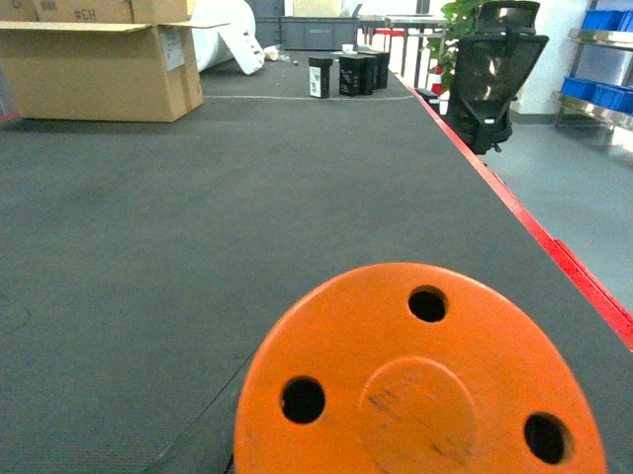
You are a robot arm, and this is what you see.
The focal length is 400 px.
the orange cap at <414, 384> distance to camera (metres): 0.071
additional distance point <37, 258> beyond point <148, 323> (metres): 0.107
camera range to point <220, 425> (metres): 0.077
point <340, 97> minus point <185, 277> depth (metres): 0.937
